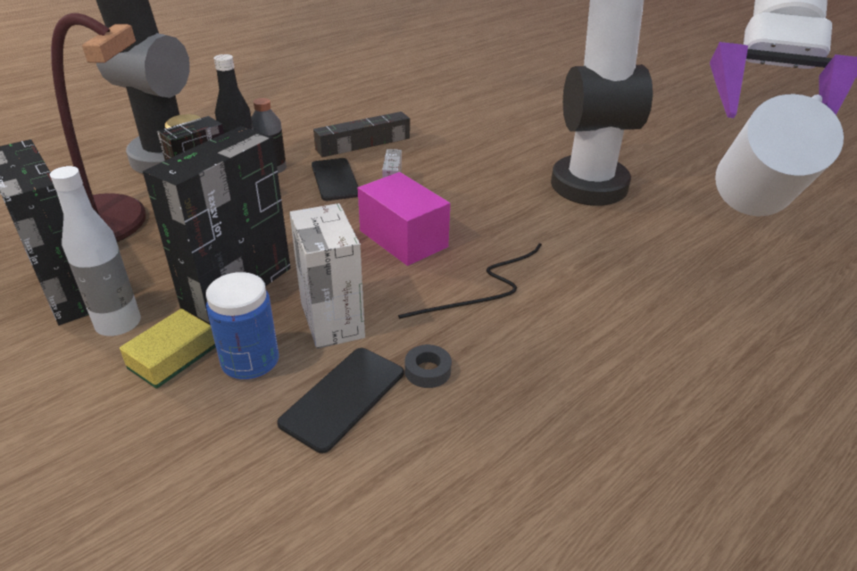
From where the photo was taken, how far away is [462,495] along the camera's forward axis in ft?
2.30

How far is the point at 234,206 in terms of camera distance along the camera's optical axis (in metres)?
0.86

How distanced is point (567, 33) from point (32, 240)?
5.362 feet

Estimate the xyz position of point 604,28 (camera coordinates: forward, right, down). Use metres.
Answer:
(1.049, 0.282, -0.410)

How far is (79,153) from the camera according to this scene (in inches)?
40.11

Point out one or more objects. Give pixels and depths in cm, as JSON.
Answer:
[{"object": "phone", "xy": [335, 179], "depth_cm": 122.3}]

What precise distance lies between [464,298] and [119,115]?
96.5 centimetres

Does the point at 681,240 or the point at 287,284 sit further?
the point at 681,240

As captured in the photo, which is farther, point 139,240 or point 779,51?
point 139,240

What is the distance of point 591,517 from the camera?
0.68m

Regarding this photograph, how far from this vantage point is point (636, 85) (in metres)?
1.08

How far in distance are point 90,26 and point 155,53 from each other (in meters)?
0.24

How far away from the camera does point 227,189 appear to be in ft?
2.77

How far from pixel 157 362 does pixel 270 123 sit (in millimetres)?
558

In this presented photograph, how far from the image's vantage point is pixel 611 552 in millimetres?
653

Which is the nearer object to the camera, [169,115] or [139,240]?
[139,240]

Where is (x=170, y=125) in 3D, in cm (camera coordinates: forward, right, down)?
(113.0, -44.3, -27.6)

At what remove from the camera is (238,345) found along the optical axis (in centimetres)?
78.6
